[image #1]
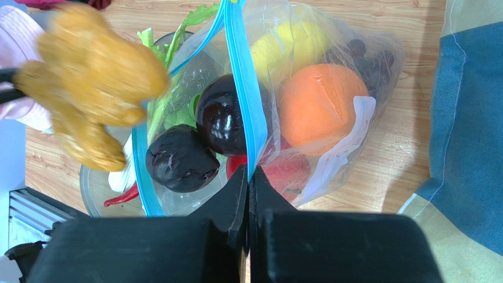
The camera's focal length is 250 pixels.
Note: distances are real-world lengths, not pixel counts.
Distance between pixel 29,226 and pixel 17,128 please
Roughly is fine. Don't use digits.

Twenty-six centimetres

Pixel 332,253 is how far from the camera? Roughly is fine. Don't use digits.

Three centimetres

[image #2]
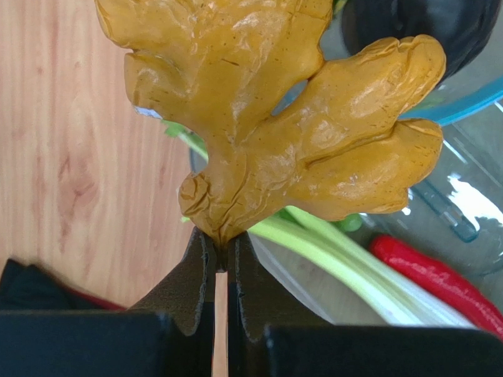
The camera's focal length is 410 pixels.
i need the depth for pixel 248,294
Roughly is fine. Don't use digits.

Nine centimetres

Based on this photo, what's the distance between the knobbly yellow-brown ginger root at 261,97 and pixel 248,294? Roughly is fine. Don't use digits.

Six centimetres

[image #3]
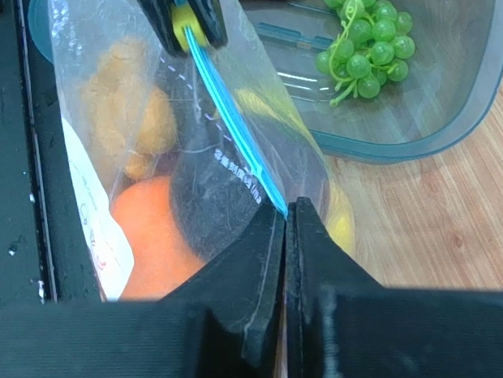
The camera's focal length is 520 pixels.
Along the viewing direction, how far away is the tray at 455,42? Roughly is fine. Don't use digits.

Forty-four centimetres

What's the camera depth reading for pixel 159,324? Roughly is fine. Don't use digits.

Four centimetres

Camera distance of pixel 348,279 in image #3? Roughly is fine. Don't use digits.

Nine centimetres

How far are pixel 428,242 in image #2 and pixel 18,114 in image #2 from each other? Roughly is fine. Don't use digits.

Forty-six centimetres

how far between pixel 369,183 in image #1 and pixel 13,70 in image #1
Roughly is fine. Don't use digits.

Thirty-six centimetres

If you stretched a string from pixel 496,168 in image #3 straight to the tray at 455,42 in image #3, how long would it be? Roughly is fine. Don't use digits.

Twelve centimetres

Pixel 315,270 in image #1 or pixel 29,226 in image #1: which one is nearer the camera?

Pixel 315,270 in image #1

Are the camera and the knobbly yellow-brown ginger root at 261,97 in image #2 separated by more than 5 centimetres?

Yes

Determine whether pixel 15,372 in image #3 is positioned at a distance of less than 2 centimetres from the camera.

No

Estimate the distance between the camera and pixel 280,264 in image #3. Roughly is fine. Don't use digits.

Ten centimetres

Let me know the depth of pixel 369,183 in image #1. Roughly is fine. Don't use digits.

Thirty-three centimetres

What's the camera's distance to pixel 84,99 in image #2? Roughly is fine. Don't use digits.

Forty-three centimetres

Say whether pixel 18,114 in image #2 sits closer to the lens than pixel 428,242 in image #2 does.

No

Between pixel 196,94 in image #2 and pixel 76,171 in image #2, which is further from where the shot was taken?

Pixel 76,171 in image #2

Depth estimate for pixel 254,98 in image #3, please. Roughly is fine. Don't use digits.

Eighteen centimetres

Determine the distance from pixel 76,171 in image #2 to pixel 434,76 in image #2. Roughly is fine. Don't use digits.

Forty-two centimetres

